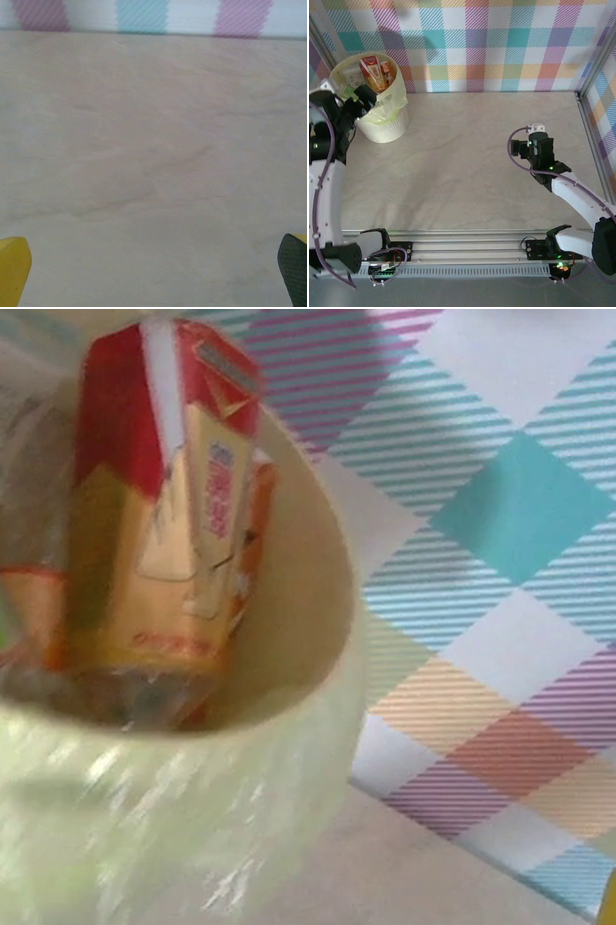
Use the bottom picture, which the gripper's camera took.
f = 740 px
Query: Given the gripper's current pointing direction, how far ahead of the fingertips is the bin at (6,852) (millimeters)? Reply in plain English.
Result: Along where the gripper points, the separation between its tips and the bin at (6,852) is 111 mm.
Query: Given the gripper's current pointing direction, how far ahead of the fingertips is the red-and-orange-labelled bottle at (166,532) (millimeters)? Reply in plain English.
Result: Along where the gripper points, the separation between its tips and the red-and-orange-labelled bottle at (166,532) is 187 mm.
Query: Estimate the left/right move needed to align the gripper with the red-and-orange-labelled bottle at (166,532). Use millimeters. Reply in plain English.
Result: The left/right displacement of the red-and-orange-labelled bottle at (166,532) relative to the tool tip is 20 mm to the left.
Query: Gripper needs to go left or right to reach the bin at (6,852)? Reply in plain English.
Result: In the photo, the bin at (6,852) is found to the left of the gripper.
